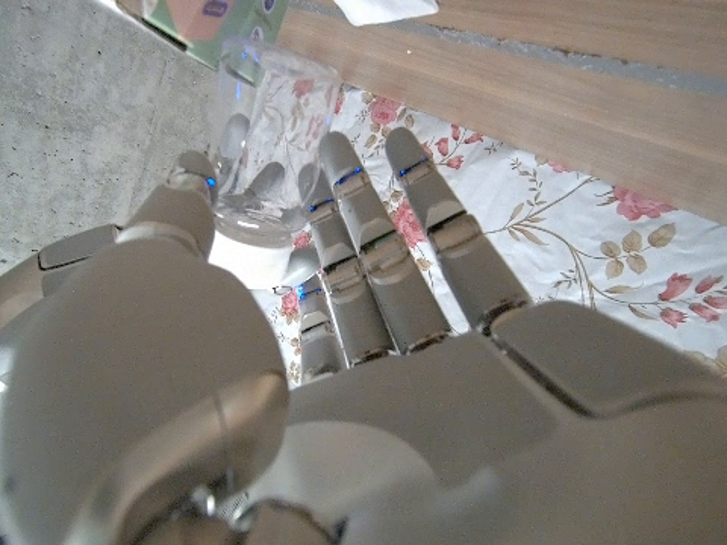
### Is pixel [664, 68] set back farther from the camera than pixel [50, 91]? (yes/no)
No

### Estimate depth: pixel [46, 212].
23.9 in

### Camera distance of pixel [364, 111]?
24.8 in

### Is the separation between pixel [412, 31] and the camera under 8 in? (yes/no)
No

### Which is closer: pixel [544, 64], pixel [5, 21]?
Pixel [544, 64]

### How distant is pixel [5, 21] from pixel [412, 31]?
25.8 in

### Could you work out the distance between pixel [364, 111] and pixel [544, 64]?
16.8 in

